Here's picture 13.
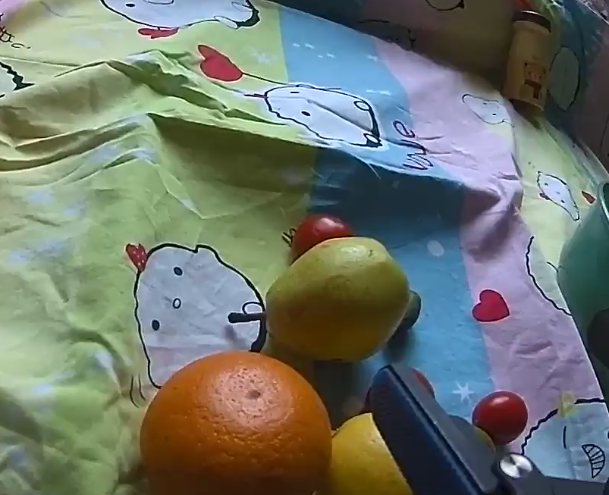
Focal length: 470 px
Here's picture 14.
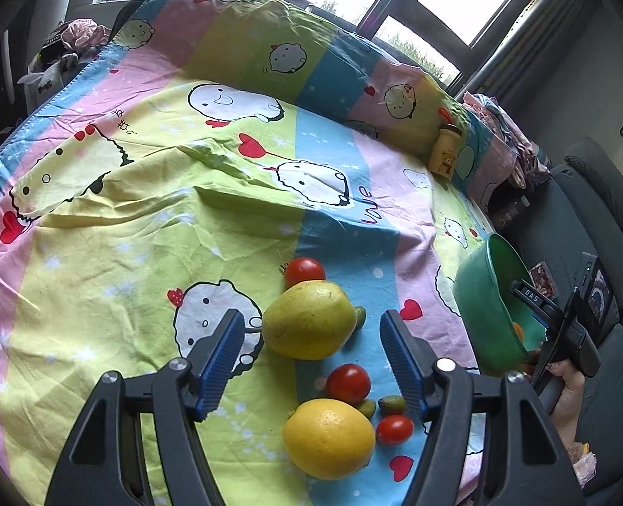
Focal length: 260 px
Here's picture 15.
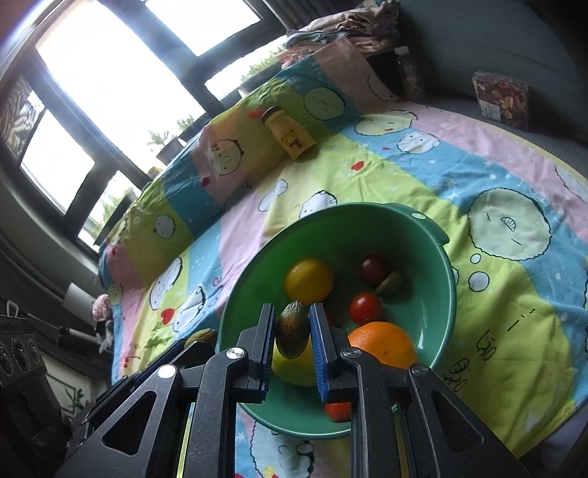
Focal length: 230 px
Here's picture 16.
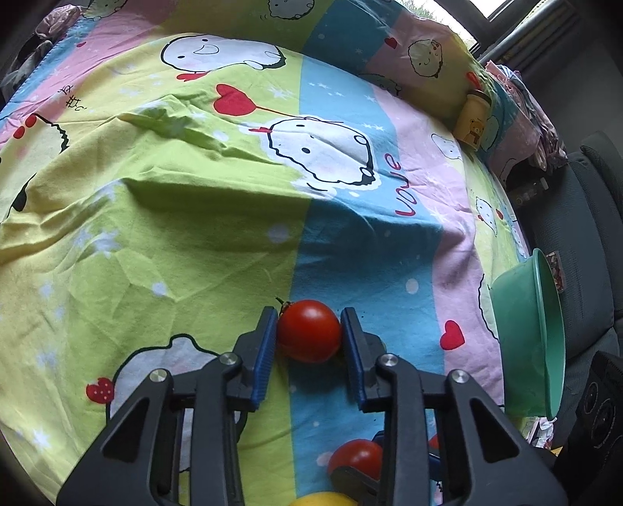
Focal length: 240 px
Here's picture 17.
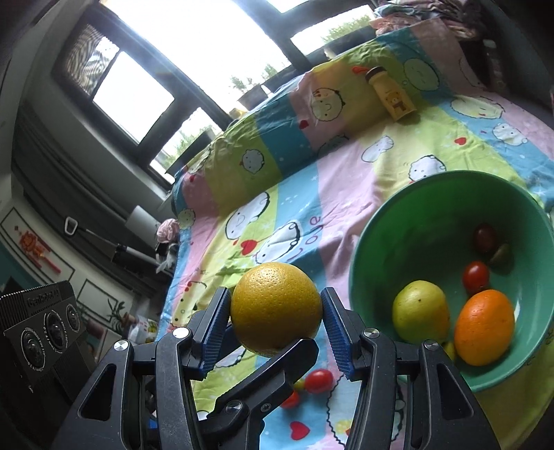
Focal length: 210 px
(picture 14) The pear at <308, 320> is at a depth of 145 mm.
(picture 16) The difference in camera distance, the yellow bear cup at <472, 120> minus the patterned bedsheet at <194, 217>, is 244 mm.
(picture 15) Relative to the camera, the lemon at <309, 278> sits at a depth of 222 mm.
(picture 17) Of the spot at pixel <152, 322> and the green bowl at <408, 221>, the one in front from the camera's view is the green bowl at <408, 221>.
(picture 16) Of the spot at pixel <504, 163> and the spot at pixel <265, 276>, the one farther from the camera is the spot at pixel <504, 163>.
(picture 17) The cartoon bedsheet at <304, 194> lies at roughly 447 mm from the camera.
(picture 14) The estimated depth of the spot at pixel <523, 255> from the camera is 614 mm.
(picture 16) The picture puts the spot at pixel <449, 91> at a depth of 346 mm.
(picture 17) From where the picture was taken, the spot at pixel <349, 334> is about 74 mm away.
